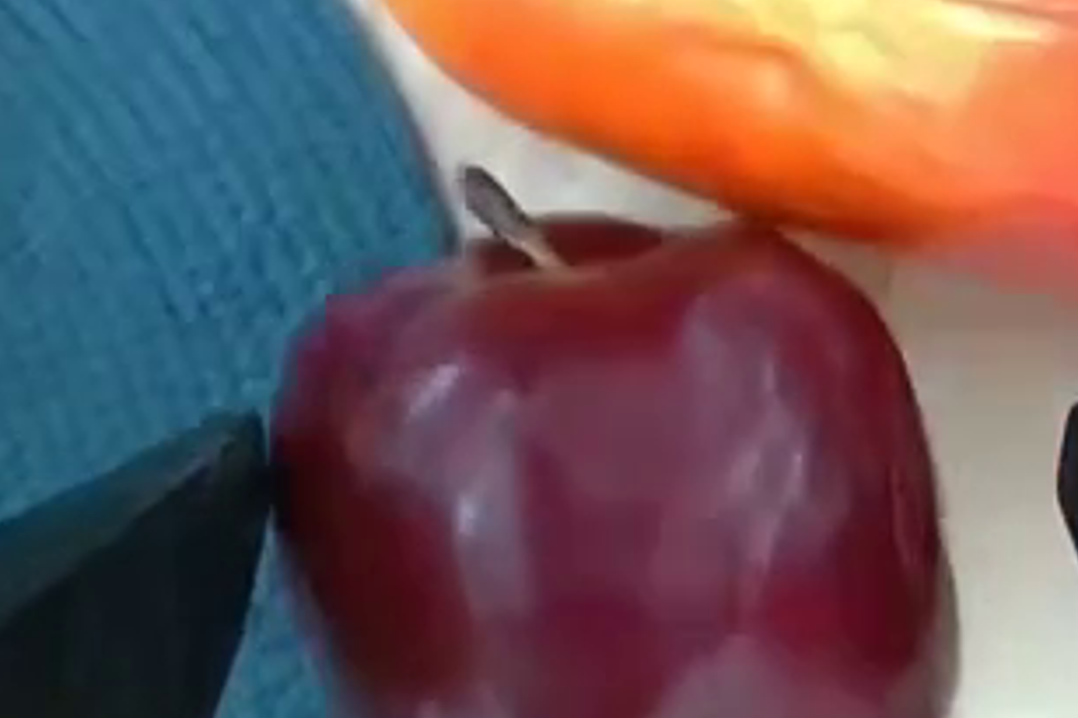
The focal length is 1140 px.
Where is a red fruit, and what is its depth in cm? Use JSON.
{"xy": [614, 548], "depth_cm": 9.7}
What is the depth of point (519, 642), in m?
0.096
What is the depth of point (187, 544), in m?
0.089
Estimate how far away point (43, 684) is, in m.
0.070
